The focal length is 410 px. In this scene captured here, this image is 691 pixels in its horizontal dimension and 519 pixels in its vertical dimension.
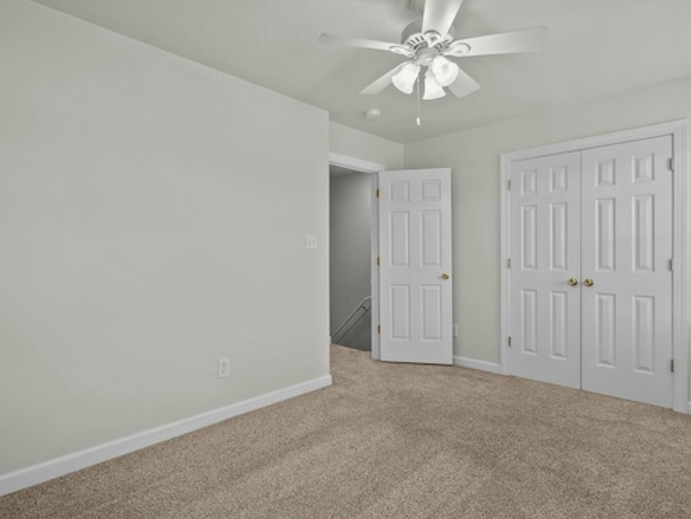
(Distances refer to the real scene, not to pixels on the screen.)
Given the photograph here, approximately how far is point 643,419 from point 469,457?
1.43 m

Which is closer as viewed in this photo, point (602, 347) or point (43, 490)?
point (43, 490)

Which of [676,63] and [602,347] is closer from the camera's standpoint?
[676,63]

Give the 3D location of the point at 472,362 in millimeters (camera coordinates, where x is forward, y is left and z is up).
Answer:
(4058, -1287, -1038)

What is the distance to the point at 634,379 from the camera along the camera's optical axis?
10.00 ft

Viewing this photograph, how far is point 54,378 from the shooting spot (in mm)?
2239

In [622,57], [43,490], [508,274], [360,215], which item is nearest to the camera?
[43,490]

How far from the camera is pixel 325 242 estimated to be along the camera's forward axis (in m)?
3.63

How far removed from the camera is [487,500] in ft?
6.13

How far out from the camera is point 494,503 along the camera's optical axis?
1.85 meters

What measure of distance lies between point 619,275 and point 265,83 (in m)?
3.10

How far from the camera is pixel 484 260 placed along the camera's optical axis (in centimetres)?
396

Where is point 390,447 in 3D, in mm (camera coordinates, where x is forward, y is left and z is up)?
(2415, -274, -1108)

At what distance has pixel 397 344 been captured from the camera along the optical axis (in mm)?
4319

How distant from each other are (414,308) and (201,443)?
95.0 inches

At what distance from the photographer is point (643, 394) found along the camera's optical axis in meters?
3.01

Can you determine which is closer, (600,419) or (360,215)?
(600,419)

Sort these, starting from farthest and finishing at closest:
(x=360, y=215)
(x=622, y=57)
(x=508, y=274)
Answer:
1. (x=360, y=215)
2. (x=508, y=274)
3. (x=622, y=57)

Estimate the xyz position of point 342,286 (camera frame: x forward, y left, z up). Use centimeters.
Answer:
(628, 3, -41)

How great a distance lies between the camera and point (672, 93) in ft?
9.30

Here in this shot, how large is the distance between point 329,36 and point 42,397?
2.29 meters

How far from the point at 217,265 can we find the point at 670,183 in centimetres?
332

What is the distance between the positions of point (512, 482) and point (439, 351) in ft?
7.15
